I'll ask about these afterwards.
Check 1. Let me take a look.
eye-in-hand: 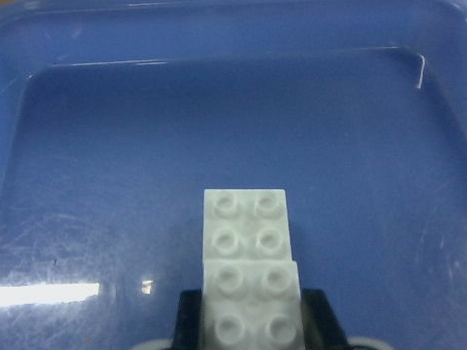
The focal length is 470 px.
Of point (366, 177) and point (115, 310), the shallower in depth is point (115, 310).
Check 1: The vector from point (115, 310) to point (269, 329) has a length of 6.4 cm.
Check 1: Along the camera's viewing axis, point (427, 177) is 21.6 cm out.
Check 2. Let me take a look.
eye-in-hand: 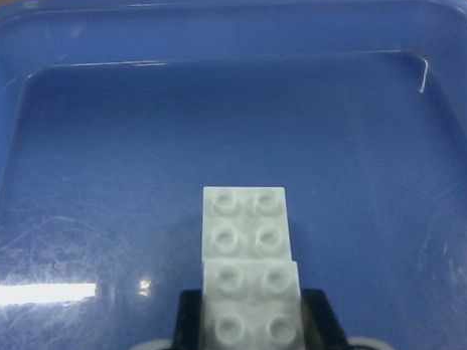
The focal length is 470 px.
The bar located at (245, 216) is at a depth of 17.6 cm.
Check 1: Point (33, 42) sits 24.0 cm from the camera.
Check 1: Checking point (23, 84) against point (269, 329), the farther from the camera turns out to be point (23, 84).
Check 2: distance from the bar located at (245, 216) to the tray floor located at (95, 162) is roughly 8.1 cm
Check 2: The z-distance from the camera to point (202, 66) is 25.3 cm.
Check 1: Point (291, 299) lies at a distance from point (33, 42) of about 18.7 cm.
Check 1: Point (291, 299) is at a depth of 15.4 cm.
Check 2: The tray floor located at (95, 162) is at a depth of 21.5 cm.
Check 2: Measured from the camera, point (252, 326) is 14.9 cm away.
